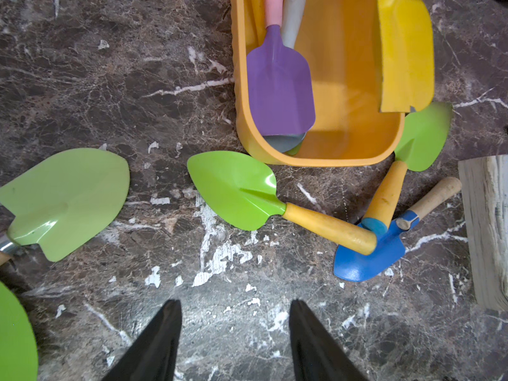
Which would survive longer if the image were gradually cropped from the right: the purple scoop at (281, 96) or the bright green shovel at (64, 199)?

the bright green shovel

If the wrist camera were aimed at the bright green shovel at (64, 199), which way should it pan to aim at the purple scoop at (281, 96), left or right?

right

